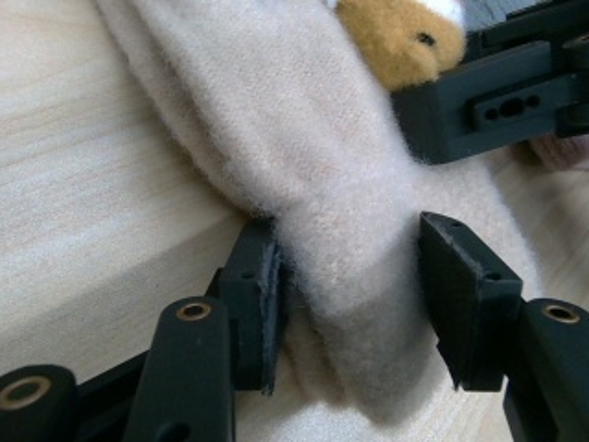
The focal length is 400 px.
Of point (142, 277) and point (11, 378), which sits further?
point (142, 277)

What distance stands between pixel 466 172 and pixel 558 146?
0.318ft

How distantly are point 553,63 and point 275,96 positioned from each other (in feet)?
0.24

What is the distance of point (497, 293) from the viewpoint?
0.07m

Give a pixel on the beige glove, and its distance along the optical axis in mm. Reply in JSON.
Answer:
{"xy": [295, 139], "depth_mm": 103}

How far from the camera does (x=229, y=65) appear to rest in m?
0.10

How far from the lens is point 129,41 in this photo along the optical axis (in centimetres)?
11.4

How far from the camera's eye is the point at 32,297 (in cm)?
8.7

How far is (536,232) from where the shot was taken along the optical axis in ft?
0.58

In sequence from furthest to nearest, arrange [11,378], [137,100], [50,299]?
1. [137,100]
2. [50,299]
3. [11,378]

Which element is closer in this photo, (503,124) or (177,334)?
(177,334)

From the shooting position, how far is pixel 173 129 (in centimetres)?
11.2

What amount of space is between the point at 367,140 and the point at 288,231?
39 millimetres

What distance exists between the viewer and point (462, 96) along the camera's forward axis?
9.7 centimetres

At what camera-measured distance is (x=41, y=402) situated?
0.05 m

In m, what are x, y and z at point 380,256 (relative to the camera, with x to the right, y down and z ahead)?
(0.019, 0.008, 0.087)

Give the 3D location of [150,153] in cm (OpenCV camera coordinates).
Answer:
(-3.9, -1.8, 11.0)
